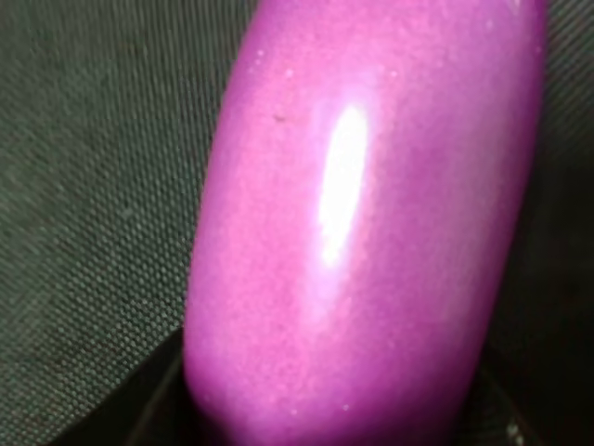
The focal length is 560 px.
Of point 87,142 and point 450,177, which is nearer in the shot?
point 450,177

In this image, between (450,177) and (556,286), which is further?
(556,286)

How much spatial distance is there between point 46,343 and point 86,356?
0.010m

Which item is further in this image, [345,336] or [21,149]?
[21,149]

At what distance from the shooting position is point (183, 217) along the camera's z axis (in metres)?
0.133

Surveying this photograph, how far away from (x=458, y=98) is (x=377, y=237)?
0.066ft

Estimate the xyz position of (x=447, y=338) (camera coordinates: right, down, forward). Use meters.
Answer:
(0.020, 0.016, 0.076)

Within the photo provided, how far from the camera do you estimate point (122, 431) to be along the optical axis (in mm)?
69

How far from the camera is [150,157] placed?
0.424 ft

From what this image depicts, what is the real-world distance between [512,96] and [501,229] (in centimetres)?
1.8

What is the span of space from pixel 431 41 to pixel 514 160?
0.020 meters

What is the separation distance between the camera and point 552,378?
5.51 inches

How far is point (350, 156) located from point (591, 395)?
109mm

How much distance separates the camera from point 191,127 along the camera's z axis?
127 mm

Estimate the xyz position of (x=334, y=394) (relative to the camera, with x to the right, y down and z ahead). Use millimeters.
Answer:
(5, 23, 74)

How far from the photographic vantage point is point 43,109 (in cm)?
12.7

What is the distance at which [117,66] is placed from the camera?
0.124 meters

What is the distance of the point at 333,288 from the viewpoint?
0.073 m

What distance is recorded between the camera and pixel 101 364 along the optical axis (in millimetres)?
143

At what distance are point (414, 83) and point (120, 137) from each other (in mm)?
79

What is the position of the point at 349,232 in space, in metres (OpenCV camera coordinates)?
(0.007, 0.002, 0.072)
